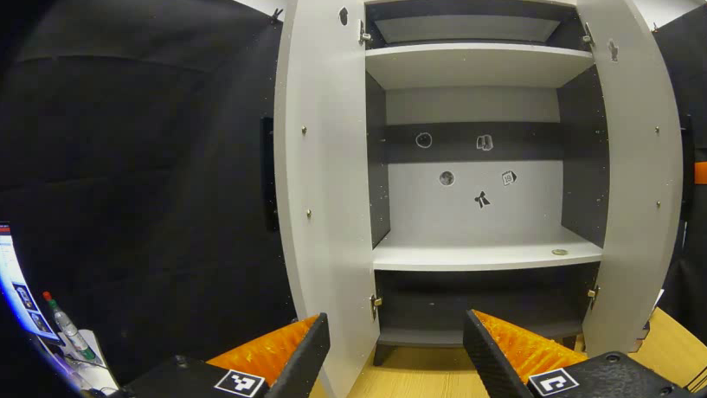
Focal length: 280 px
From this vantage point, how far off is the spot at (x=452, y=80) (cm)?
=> 58.8 cm
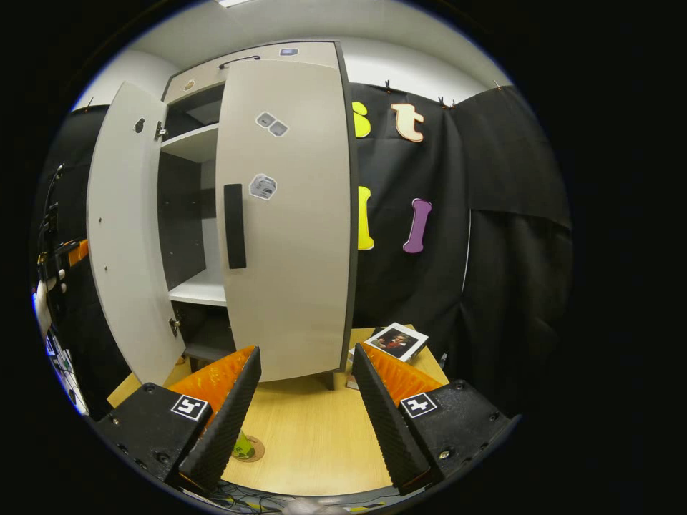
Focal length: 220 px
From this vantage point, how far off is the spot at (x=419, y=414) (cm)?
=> 5.8 cm
